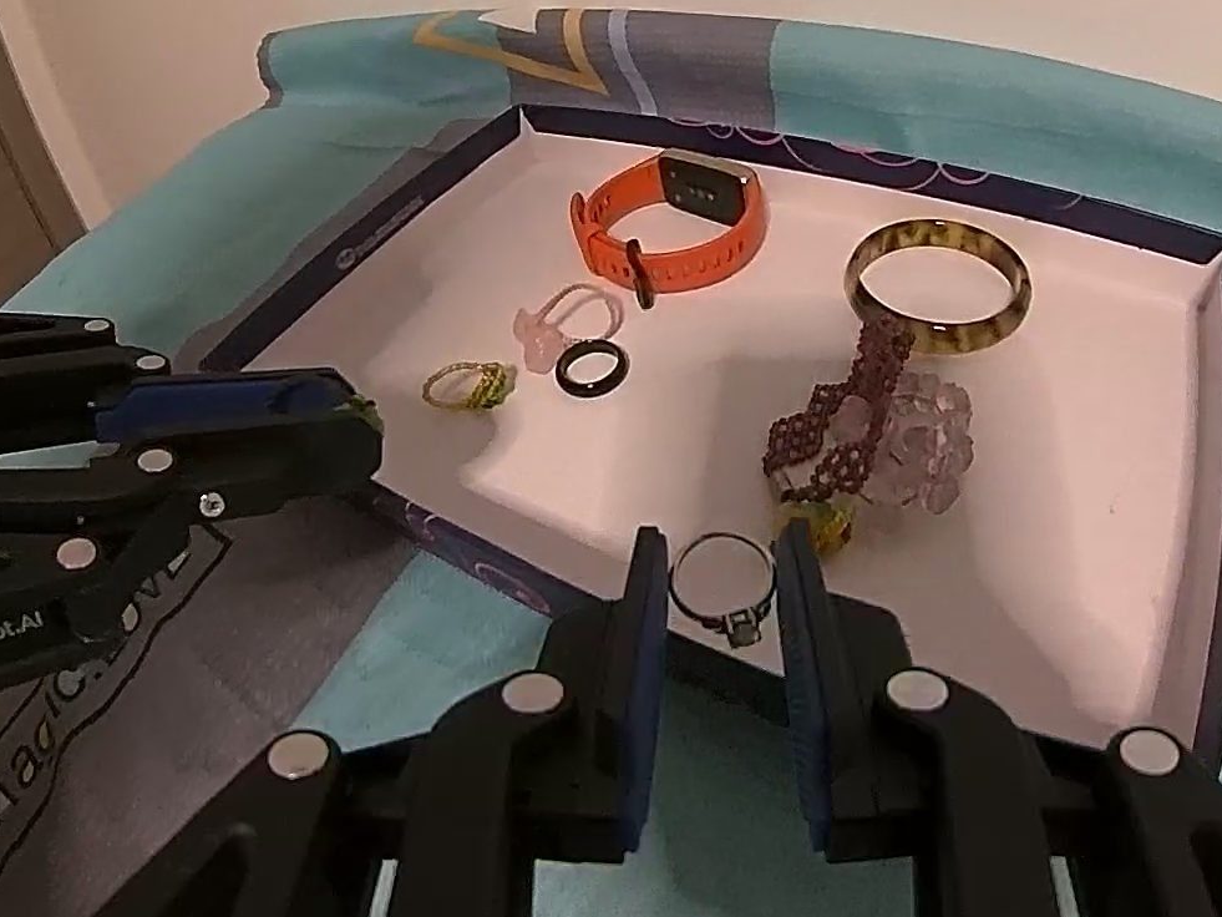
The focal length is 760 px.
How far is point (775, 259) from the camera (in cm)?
26.9
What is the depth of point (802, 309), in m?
0.250
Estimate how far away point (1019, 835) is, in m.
0.056
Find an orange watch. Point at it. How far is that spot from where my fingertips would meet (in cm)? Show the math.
Where the fingertips would meet: at (722, 572), depth ≈ 12.9 cm
Orange watch: at (714, 188), depth ≈ 27.9 cm
Forward = object depth − fingertip depth = 27.9 − 12.9 = 15.0 cm
Right of the fingertips ≈ -0.2 cm
Down from the fingertips ≈ -10.1 cm
Straight-line distance = √(forward² + right² + down²) = √(15.0² + (-0.2)² + (-10.1)²) = 18.1 cm
